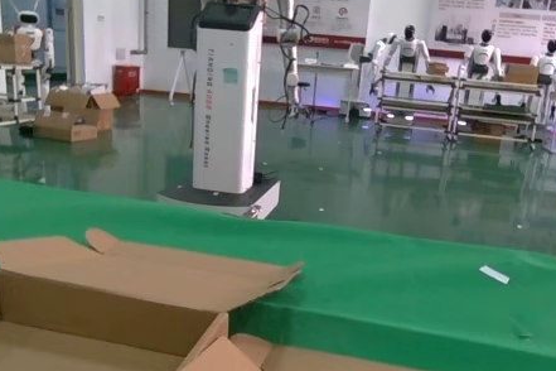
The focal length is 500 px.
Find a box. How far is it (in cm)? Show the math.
Position in the image: (518, 73)
Endpoints: (505, 72), (538, 75)
Size in pixels = sqrt((538 - 505)^2 + (75 - 72)^2) = 33 px
Actual size: about 36.8 cm
Distance = focal length * actual size / size in pixels = 500 * 36.8 / 33 = 557.6 cm
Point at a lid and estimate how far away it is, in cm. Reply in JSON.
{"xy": [191, 279], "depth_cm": 57.1}
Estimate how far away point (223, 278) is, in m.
0.594
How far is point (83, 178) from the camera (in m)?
3.684
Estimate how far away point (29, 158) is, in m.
4.048
